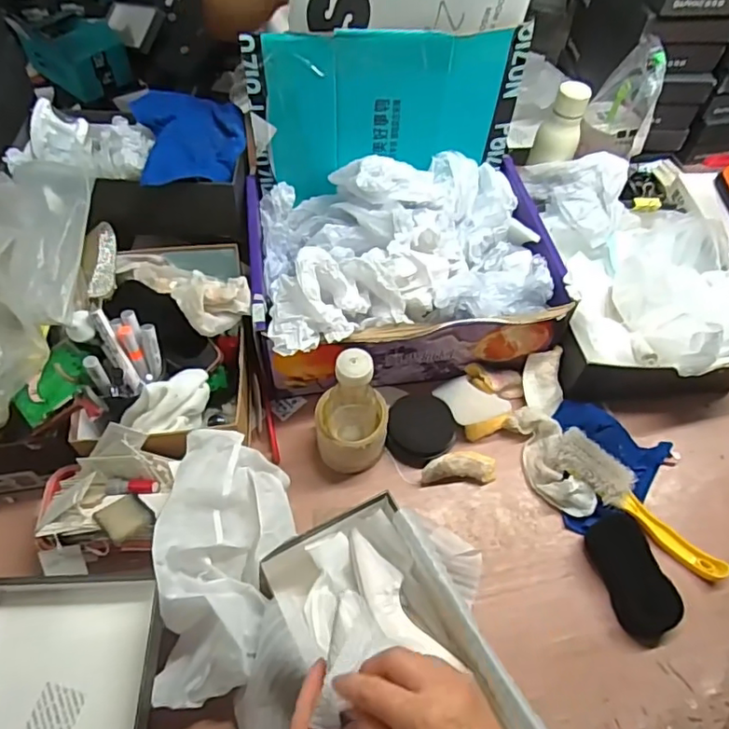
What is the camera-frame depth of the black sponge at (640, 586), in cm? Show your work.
Edge pixels: (597, 520), (664, 634)
True size parallel to the image plane: about 15.0 cm
Apparent size = sqrt((664 - 597)^2 + (634 - 520)^2) = 132 px
Focal length: about 560 px
Distance = focal length * true size / apparent size = 560 * 15.0 / 132 = 63.6 cm
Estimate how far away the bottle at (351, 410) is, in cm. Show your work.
Edge pixels: (351, 348), (351, 474)
True size parallel to the image plane: about 14.7 cm
Apparent size = 474 - 348 = 126 px
Distance = focal length * true size / apparent size = 560 * 14.7 / 126 = 65.3 cm
